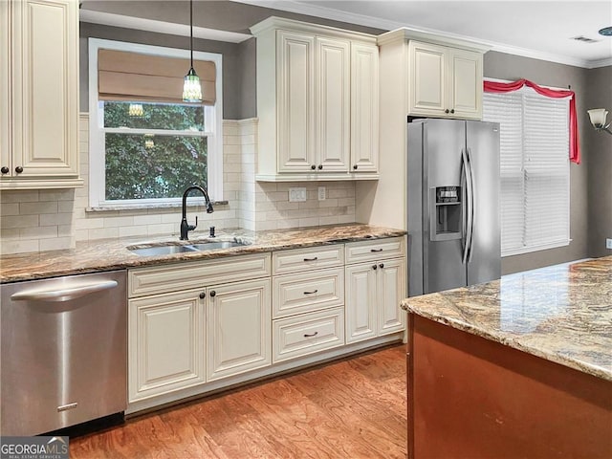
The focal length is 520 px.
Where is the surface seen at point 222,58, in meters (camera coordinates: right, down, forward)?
(-0.63, -1.29, 3.96)

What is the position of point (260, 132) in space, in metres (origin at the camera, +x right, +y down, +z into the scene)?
(-0.33, -0.71, 3.85)

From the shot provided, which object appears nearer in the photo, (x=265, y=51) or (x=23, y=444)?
(x=23, y=444)

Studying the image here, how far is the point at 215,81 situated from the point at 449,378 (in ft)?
9.69

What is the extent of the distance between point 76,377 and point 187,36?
2446 mm

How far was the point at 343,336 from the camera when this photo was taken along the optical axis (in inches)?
146

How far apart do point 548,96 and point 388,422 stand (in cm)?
456

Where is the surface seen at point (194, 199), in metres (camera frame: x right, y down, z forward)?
(-0.83, -0.22, 3.89)

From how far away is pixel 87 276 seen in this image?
2.60m

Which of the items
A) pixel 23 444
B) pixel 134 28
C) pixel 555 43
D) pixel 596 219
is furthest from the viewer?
pixel 596 219

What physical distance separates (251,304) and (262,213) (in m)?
0.95

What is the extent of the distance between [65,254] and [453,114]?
3.03 metres

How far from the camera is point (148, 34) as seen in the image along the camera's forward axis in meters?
3.64

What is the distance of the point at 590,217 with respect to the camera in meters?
6.54

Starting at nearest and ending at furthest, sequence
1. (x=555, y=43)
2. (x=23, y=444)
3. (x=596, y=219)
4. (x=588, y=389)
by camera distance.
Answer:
(x=588, y=389)
(x=23, y=444)
(x=555, y=43)
(x=596, y=219)

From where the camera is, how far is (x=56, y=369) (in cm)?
255

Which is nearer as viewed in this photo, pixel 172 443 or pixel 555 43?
pixel 172 443

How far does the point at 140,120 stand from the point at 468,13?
2.80 metres

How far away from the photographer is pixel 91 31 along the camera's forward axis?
11.2 feet

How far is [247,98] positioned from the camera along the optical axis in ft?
13.1

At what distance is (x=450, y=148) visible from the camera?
13.0 feet

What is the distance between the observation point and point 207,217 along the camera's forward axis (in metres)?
3.93
